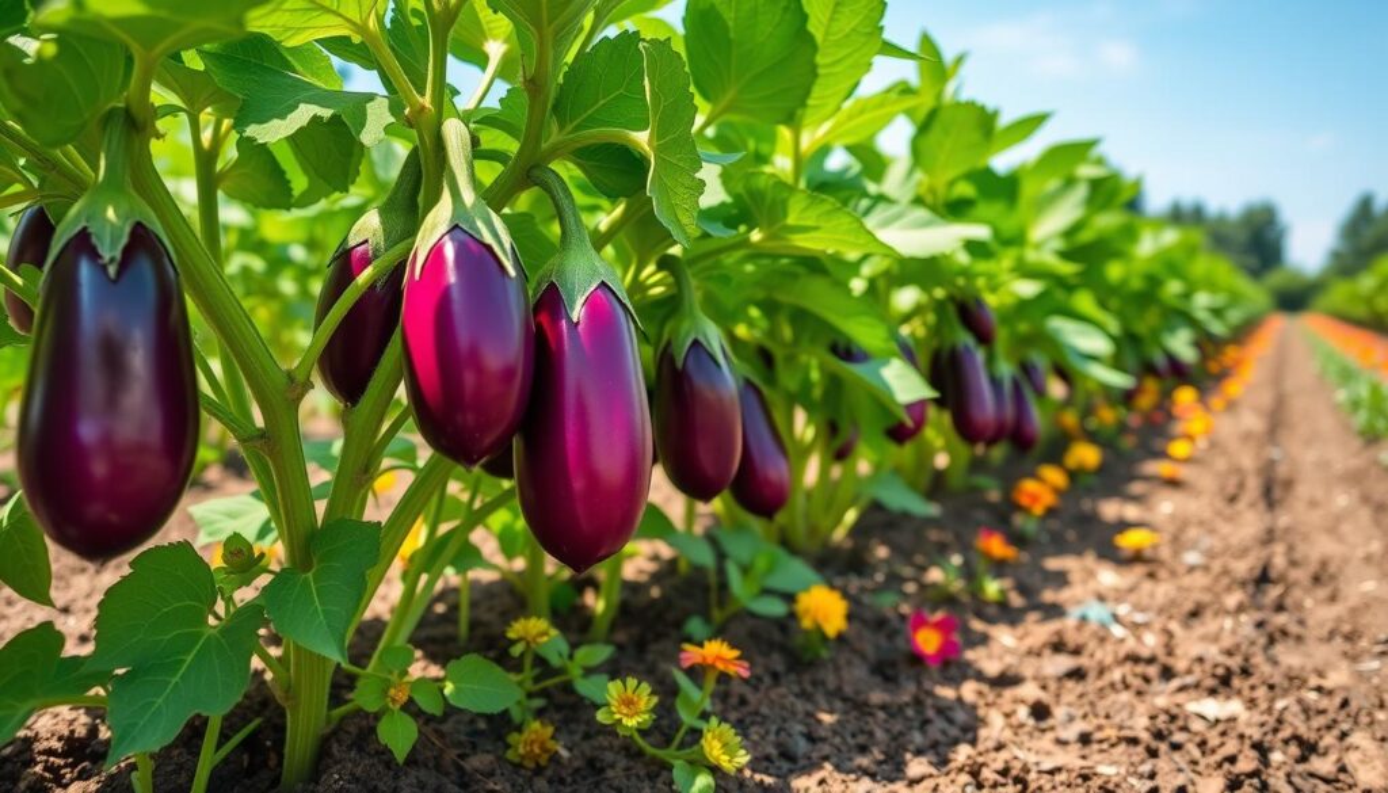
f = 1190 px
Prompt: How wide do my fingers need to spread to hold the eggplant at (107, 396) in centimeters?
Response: 7.3cm

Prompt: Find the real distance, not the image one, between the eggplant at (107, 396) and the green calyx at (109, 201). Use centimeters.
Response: 9.8cm

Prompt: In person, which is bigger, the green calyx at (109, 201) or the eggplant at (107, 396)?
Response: the eggplant

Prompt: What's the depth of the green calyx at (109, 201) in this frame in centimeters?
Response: 53.4cm

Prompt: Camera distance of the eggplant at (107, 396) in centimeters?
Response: 49.3cm

